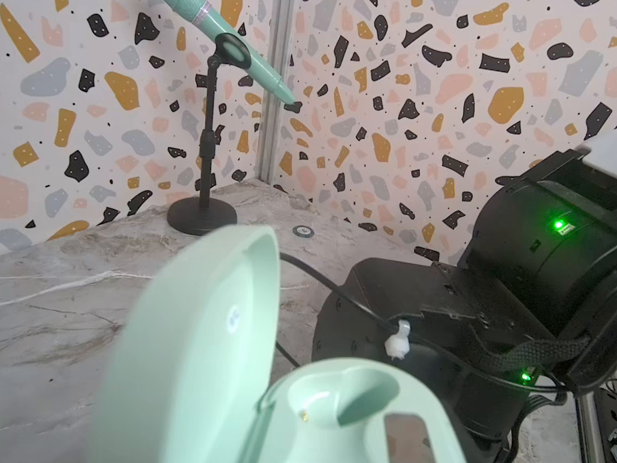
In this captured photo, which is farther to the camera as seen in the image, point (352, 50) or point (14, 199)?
point (352, 50)

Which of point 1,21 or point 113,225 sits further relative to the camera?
point 113,225

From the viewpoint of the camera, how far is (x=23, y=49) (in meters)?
0.468

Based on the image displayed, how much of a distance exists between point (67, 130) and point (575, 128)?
0.794 meters

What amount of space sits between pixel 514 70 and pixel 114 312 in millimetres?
701

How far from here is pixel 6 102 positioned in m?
0.477

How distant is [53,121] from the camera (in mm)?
524

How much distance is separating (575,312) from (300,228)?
0.570 m

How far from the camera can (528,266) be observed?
0.162 metres

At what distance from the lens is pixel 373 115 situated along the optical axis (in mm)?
747

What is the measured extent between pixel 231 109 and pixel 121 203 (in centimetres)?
27.8

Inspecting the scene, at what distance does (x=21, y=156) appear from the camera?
51.2 cm

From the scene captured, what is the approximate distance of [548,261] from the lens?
15.3 cm

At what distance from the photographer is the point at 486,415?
0.174 m

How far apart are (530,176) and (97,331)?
44.5 cm

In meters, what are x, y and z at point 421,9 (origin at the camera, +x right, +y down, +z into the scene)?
(0.214, -0.390, 0.640)

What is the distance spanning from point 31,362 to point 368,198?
2.024ft

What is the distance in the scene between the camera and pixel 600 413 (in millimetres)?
405

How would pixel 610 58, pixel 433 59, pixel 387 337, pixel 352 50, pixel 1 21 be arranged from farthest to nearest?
pixel 352 50 > pixel 433 59 > pixel 610 58 > pixel 1 21 > pixel 387 337

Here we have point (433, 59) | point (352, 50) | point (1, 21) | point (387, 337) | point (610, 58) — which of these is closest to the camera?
point (387, 337)

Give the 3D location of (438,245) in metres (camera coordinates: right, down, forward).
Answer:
(0.284, 0.029, 0.748)

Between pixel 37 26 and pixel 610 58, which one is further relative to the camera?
pixel 610 58

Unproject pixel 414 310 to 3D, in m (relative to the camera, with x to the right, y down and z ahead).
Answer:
(0.044, 0.030, 0.143)
